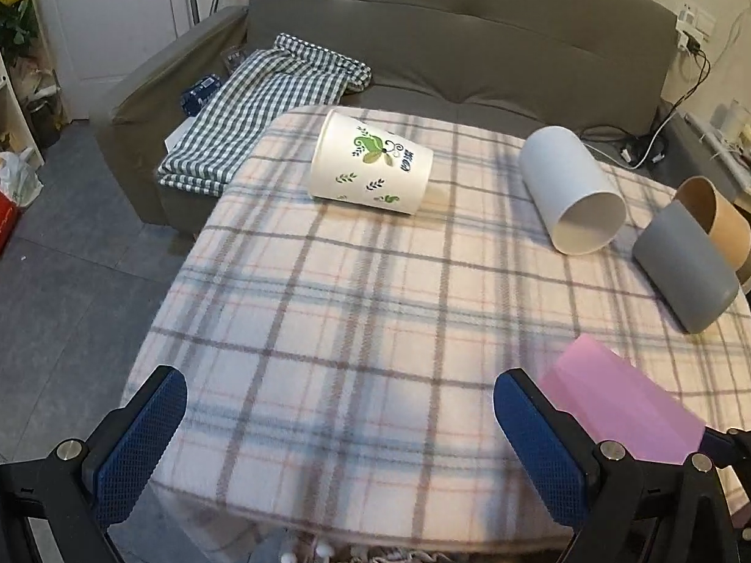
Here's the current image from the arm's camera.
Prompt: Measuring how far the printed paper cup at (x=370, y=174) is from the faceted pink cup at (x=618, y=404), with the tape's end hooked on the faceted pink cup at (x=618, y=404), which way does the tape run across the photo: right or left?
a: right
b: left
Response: b

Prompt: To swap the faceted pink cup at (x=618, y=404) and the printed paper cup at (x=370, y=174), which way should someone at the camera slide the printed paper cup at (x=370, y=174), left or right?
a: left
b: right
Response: b

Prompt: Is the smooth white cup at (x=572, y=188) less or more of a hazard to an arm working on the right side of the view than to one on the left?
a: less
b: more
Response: b

